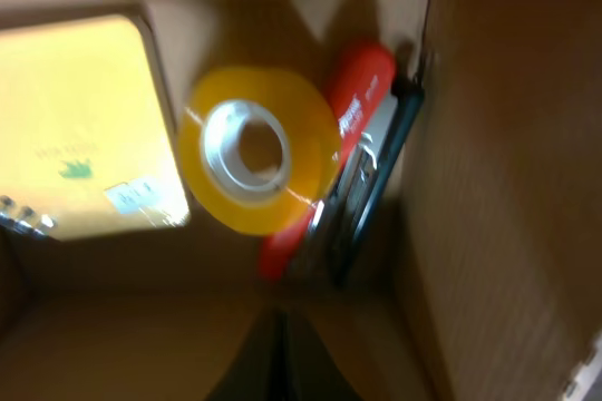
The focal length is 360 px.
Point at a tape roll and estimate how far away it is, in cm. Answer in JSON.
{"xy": [256, 199], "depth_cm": 12.8}
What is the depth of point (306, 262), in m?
0.170
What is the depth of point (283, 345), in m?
0.071
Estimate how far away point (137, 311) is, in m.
0.175
